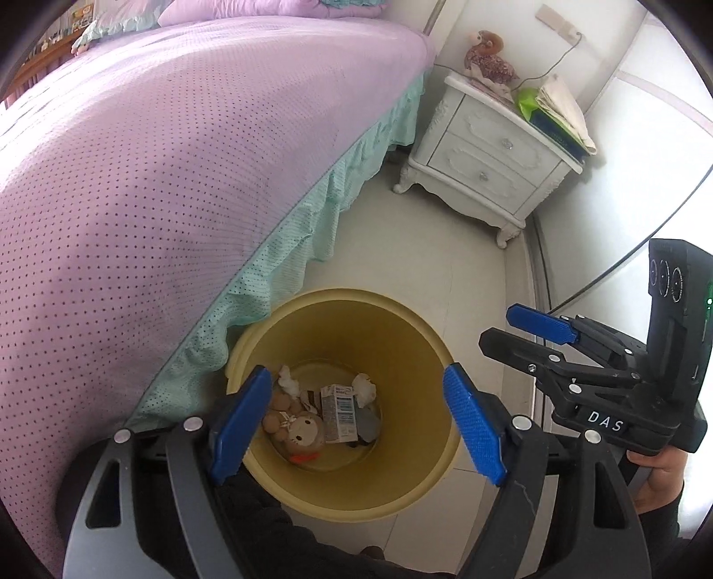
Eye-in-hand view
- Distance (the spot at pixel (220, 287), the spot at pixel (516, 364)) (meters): 0.218
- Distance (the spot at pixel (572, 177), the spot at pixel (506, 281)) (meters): 0.466
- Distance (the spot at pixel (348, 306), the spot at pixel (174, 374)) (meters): 0.236
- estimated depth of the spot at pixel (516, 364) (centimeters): 13.3
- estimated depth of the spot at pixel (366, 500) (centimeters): 26.8
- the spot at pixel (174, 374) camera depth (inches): 7.4
